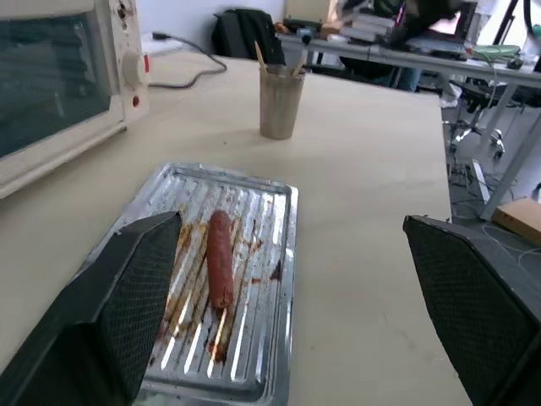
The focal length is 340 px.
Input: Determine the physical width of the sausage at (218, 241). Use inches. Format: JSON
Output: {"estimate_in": 0.7}
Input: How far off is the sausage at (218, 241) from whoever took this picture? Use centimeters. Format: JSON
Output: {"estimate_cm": 25.5}
